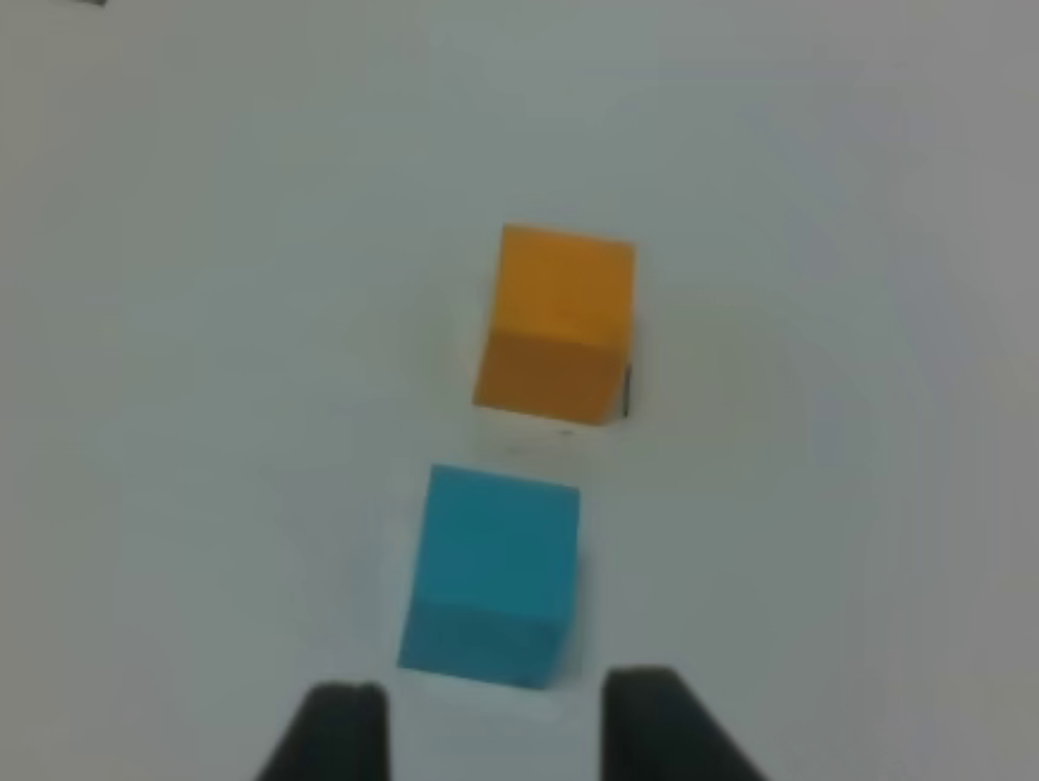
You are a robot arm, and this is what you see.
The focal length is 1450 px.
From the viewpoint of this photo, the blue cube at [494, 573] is 14.2 inches away.
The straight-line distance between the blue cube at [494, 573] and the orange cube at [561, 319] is 3.3 inches.
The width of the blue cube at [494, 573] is 1.6 inches.
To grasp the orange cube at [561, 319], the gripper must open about 1.6 inches.
